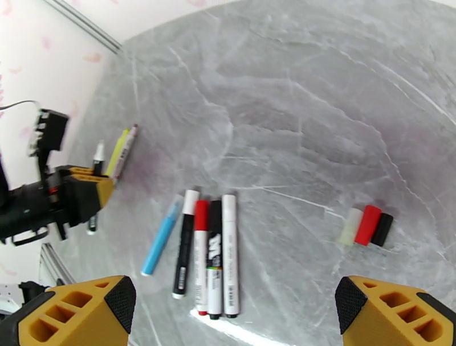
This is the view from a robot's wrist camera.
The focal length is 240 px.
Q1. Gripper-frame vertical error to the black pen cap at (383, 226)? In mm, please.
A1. Down 47 mm.

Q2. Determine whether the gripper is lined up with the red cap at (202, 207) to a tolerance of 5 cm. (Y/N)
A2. N.

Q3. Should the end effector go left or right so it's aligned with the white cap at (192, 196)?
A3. Left.

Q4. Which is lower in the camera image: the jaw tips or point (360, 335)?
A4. Point (360, 335).

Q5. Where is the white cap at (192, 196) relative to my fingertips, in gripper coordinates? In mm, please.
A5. Left 56 mm, down 83 mm and forward 204 mm.

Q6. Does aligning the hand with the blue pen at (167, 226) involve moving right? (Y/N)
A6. N.

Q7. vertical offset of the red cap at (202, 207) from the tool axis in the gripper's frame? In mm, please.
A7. Down 86 mm.

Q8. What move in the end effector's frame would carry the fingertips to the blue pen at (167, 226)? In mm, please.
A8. Left 94 mm, down 123 mm and forward 191 mm.

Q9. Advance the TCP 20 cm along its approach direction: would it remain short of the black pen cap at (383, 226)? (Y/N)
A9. N.

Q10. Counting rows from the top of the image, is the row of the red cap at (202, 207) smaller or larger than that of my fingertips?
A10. Smaller.

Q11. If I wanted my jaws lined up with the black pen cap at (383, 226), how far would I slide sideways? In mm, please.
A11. Right 140 mm.

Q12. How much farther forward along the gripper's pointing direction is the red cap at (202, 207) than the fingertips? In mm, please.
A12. Around 185 mm.

